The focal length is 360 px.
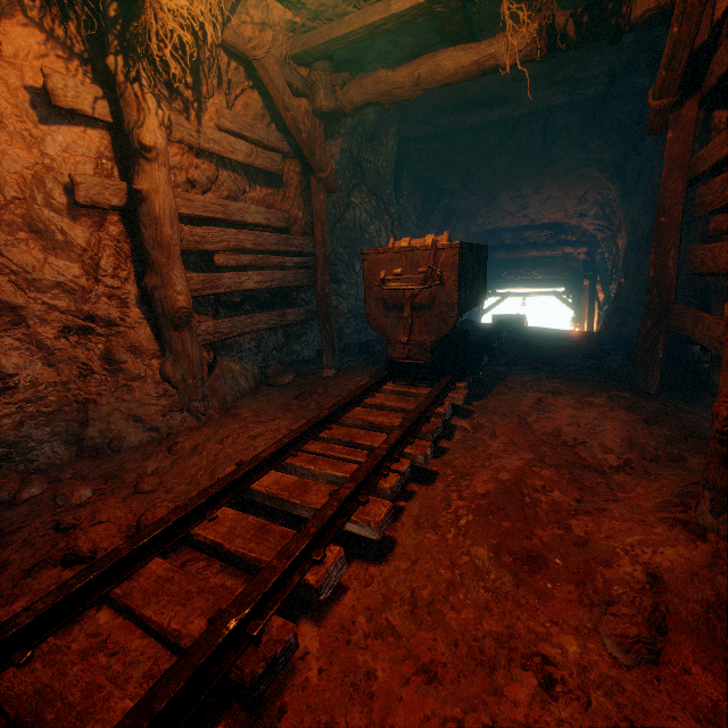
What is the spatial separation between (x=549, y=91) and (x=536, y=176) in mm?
3255

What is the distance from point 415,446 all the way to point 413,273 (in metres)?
1.76

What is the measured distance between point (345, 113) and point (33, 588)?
19.1ft

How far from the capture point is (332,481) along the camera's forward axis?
2387 mm

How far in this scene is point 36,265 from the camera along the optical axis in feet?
9.67

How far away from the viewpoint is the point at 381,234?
27.5 ft

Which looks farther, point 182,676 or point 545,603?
point 545,603

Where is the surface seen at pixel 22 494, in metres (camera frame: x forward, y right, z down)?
(2.65, -2.49, 0.95)

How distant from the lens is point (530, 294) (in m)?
18.9

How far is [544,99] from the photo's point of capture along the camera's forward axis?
6797 mm

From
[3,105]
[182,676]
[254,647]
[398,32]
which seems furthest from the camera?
[398,32]

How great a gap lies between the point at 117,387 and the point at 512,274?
16164 millimetres

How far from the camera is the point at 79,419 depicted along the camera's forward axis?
330 cm

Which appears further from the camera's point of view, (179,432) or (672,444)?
(179,432)

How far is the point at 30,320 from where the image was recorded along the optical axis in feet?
9.85

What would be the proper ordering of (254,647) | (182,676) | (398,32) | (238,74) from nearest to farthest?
(182,676)
(254,647)
(238,74)
(398,32)

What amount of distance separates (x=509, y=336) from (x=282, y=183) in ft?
16.4

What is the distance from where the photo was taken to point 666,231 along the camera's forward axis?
11.8 ft

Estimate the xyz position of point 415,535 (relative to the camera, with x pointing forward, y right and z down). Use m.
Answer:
(2.09, 0.30, 0.98)

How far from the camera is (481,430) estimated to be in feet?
11.5

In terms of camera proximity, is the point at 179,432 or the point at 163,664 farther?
the point at 179,432

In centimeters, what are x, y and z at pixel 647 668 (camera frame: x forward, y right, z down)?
(133, 103, 111)

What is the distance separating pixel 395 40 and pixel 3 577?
667 cm
